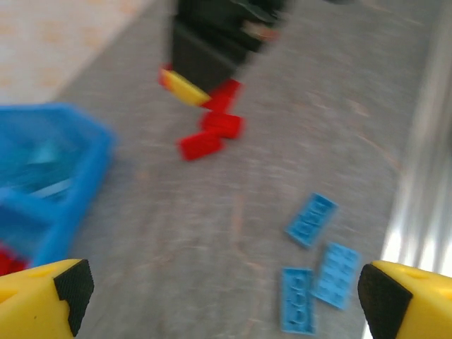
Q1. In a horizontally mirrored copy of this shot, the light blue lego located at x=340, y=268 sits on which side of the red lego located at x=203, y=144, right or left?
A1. Left

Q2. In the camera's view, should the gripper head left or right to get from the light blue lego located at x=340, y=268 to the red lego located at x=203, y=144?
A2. Left

